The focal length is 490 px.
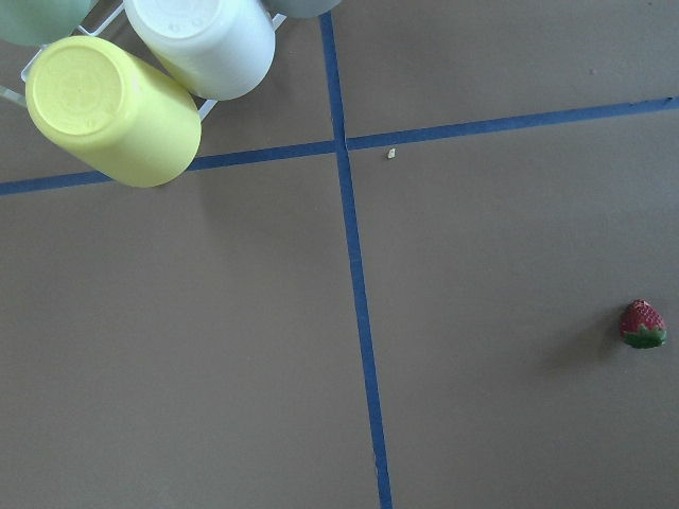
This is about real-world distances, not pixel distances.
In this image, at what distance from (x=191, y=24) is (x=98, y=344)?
270 mm

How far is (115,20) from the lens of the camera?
0.387 metres

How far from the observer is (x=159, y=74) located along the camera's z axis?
0.273 metres

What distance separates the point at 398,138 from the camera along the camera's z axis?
0.391m

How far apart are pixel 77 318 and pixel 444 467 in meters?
0.316

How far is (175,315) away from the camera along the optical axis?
1.294 feet

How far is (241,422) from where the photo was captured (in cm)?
39.5

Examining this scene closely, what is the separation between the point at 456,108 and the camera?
39.0cm

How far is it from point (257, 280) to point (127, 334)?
0.113m

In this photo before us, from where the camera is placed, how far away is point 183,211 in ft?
1.290

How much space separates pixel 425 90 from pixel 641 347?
0.842 ft

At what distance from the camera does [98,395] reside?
396mm

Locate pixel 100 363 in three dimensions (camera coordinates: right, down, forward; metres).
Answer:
(-0.192, 0.085, 0.396)

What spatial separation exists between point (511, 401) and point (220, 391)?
9.16 inches

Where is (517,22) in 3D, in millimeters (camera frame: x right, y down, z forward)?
(140, -186, 389)

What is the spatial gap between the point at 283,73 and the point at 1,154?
0.235m

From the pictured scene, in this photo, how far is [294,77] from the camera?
0.391 meters

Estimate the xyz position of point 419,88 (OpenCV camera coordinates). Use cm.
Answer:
(6.3, -13.4, 39.0)
